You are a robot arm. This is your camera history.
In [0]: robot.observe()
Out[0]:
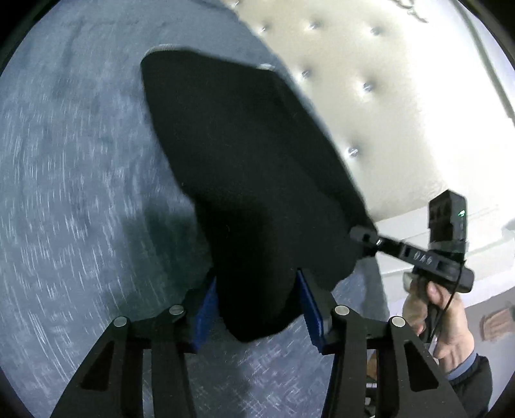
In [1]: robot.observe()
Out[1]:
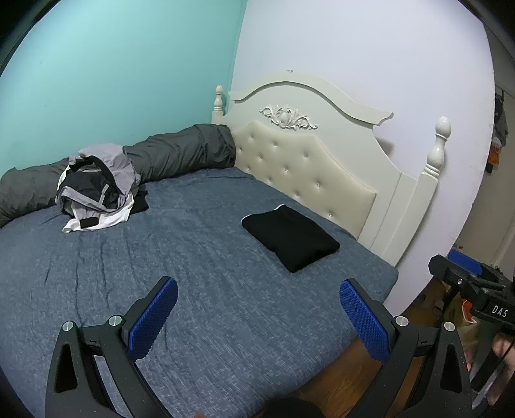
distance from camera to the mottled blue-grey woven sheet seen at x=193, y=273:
552 mm
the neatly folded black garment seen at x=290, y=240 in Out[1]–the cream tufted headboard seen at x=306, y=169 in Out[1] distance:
354 mm
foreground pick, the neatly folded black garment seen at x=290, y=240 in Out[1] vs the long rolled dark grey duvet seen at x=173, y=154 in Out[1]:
the neatly folded black garment
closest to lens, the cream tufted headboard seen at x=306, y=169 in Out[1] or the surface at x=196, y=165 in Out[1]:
the cream tufted headboard seen at x=306, y=169 in Out[1]
